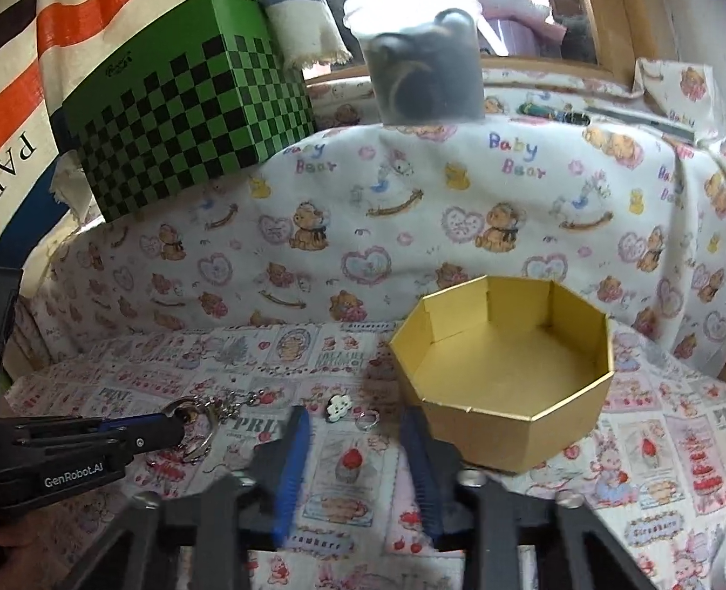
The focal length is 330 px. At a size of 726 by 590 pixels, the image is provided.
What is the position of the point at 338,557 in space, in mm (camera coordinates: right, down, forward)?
(-10, 116, 113)

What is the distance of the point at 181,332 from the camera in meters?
0.306

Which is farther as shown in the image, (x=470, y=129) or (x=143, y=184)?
(x=143, y=184)

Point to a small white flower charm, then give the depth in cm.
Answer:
[339, 406], 19.2 cm

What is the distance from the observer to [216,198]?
227 mm

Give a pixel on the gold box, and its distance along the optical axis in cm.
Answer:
(502, 377), 18.4 cm

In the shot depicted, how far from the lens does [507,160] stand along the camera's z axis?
175 mm

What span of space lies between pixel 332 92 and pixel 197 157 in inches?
5.98

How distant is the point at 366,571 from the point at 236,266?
0.778ft

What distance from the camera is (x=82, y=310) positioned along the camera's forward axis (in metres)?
0.331

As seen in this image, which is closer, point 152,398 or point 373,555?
point 373,555

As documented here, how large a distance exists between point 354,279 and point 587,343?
0.169 m

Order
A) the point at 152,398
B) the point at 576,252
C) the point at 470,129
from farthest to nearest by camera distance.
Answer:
the point at 152,398, the point at 576,252, the point at 470,129

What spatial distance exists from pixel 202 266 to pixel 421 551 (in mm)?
266

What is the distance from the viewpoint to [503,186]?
186 millimetres

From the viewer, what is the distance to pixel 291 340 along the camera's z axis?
261 millimetres

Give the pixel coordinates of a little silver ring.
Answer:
(367, 421)

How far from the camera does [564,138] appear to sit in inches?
6.29

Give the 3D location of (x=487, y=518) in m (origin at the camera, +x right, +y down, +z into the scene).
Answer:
(0.028, 0.048, 0.056)

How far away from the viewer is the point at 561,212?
183mm
